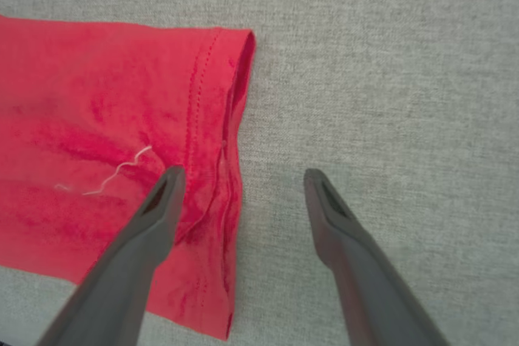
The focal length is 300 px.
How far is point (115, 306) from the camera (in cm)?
6.1
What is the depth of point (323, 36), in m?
0.130
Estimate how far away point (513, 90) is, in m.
0.114
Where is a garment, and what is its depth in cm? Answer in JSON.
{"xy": [7, 108], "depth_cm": 16.3}
